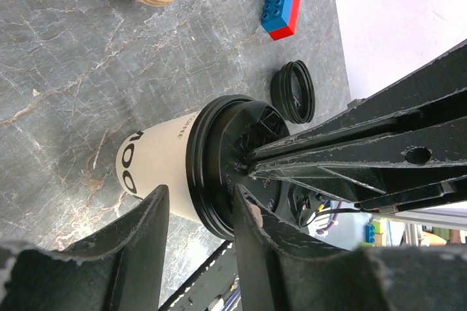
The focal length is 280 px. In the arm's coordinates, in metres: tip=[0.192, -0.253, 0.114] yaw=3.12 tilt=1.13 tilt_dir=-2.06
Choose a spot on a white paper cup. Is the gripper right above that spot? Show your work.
White paper cup: at (160, 162)
Going straight down, the gripper lands at: (199, 191)
Offset right in the image ≈ -0.004 m
Offset up in the image ≈ 0.017 m
Image right, in the arm's axes = (cos(yaw), sin(yaw)) = (cos(3.12), sin(3.12)) = (-1.000, 0.022)
Image up, in the arm's axes = (-sin(yaw), cos(yaw)) = (-0.022, -1.000)
Move = offset right * image right + offset up * image up = -0.004 * (-1.000, 0.022) + 0.017 * (-0.022, -1.000) = (0.004, -0.017) m
New position = tip + move = (0.192, -0.253) + (0.004, -0.017) = (0.196, -0.270) m
Distance to move = sqrt(0.004^2 + (-0.017)^2) = 0.017 m
Lined up (within 0.02 m)? 0.017 < 0.02, so yes
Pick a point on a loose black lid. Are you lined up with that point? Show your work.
Loose black lid: at (294, 91)
Going straight down, the gripper lands at: (199, 191)
Offset right in the image ≈ 0.286 m
Offset up in the image ≈ 0.132 m
Image right, in the arm's axes = (cos(yaw), sin(yaw)) = (cos(3.12), sin(3.12)) = (-1.000, 0.022)
Image up, in the arm's axes = (-sin(yaw), cos(yaw)) = (-0.022, -1.000)
Move = offset right * image right + offset up * image up = 0.286 * (-1.000, 0.022) + 0.132 * (-0.022, -1.000) = (-0.289, -0.126) m
New position = tip + move = (0.192, -0.253) + (-0.289, -0.126) = (-0.097, -0.379) m
Distance to move = sqrt((-0.289)^2 + (-0.126)^2) = 0.315 m
Lined up (within 0.02 m)? 0.315 >= 0.02, so no
